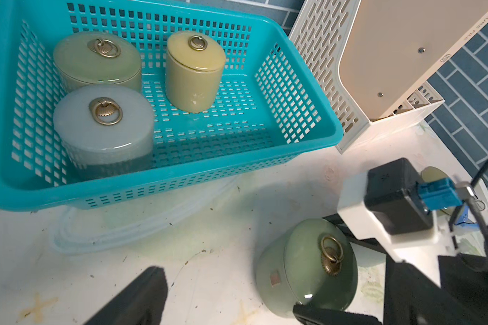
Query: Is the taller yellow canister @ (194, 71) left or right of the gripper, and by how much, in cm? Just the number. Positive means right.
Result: -11.2
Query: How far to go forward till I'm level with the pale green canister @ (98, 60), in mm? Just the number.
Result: 199
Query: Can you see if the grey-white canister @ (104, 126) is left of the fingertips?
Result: yes
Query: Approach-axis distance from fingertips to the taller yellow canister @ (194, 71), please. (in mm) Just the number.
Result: 256
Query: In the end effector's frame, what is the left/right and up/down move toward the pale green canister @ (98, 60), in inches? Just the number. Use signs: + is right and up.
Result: -7.6, 1.5
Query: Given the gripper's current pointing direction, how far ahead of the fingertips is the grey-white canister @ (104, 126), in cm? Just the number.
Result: 13.5
